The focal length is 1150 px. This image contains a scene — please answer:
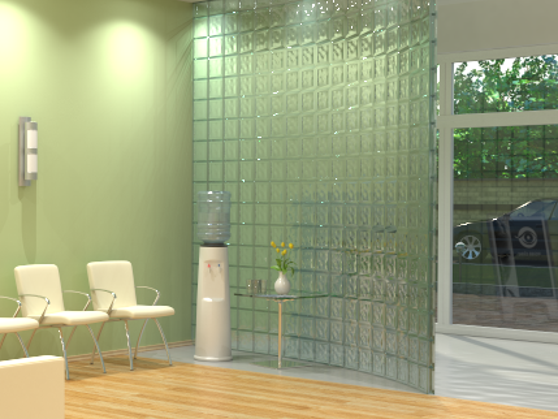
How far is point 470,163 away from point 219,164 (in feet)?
9.66

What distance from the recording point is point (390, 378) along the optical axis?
9316 millimetres

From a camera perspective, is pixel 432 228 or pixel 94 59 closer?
pixel 432 228

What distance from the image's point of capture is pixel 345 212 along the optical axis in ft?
32.5

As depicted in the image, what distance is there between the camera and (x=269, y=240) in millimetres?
10644

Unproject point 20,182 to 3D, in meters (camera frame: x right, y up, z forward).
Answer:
(-2.16, 0.22, 9.47)

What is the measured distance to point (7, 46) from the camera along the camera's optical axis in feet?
30.8

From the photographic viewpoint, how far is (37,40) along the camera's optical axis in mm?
9650

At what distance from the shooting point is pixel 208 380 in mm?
9110

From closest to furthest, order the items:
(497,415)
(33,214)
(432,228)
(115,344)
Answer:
(497,415), (432,228), (33,214), (115,344)

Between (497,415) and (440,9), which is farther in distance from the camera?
(440,9)

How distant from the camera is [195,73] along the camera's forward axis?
443 inches

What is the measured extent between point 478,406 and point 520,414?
0.35 metres

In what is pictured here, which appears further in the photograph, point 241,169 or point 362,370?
point 241,169

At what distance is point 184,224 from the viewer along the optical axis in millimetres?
11203

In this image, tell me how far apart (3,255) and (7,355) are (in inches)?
33.0

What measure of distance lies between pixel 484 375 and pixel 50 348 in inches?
144

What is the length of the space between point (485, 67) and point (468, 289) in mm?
2345

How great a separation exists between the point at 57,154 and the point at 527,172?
497 centimetres

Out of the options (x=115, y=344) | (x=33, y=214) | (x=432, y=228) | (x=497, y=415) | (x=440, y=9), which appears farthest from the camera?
(x=440, y=9)

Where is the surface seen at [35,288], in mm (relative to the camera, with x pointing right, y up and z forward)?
(-2010, -652, 9398)

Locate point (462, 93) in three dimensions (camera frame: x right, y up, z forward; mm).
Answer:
(1930, 1236, 12542)

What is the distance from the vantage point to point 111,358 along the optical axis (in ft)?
33.7
